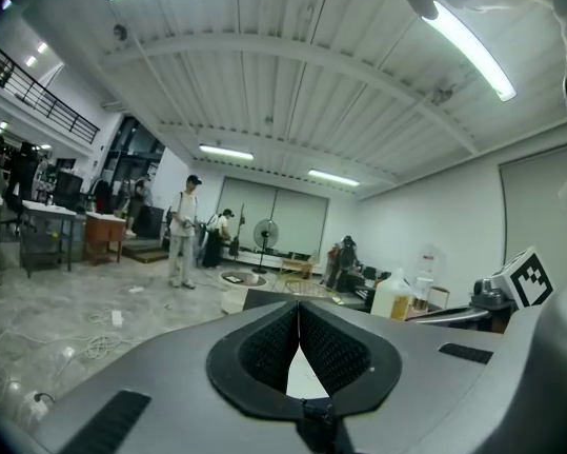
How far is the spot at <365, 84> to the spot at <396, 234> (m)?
3.07

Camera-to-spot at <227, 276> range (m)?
1.84

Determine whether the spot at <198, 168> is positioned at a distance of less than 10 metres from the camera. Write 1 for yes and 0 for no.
1

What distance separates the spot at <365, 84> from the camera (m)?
1.34

